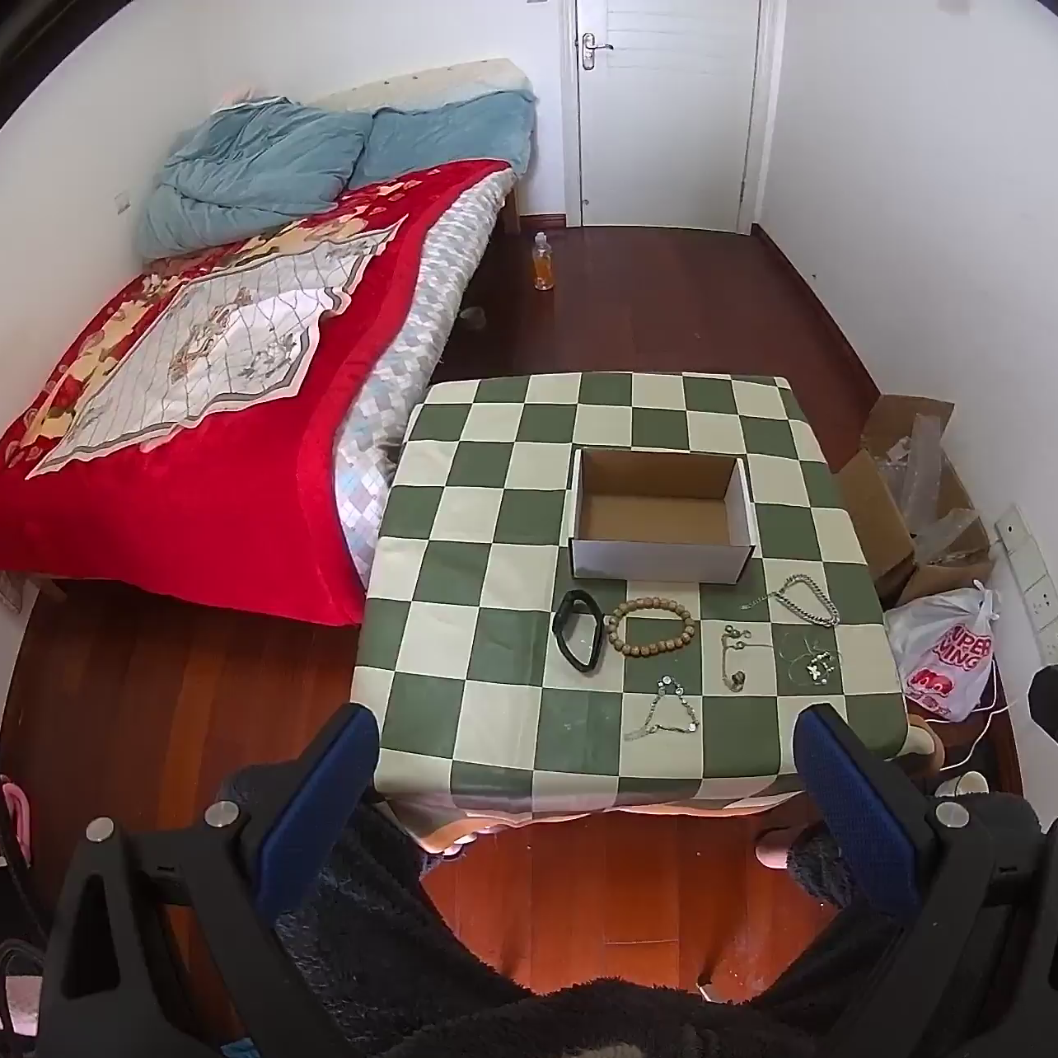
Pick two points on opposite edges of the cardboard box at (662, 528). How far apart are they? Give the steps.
True size ≈ 14.3 cm
Opposite edges: (660, 581), (665, 451)
Size in pixels = √((665 − 660)² + (581 − 451)²) = 130 px
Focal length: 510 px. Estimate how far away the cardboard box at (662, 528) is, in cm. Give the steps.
Distance = focal length × true size / size in pixels = 510 × 14.3 / 130 = 56.1 cm
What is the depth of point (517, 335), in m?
1.540
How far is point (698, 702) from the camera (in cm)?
45.4
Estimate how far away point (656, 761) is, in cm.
42.5
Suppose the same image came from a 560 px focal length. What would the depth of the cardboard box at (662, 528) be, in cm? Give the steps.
Distance = focal length × true size / size in pixels = 560 × 14.3 / 130 = 61.6 cm
